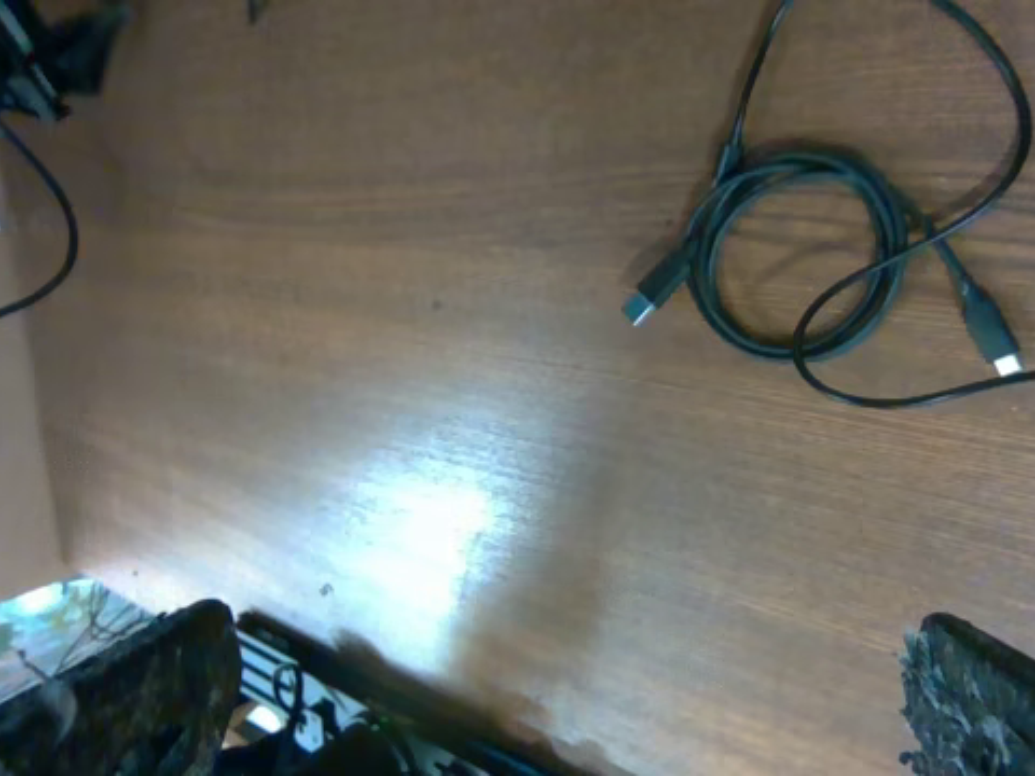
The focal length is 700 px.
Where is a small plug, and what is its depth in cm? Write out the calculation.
Location: (986, 324)
Edge pixels: (962, 283), (1012, 371)
Apparent size = √((1012 - 962)² + (371 - 283)²) = 101 px
Real size ≈ 3.8 cm
Distance from the camera = focal length × real size / apparent size = 700 × 3.8 / 101 = 26.3 cm
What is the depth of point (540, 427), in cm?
39.3
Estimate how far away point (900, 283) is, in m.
0.281
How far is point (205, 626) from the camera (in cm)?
8.7
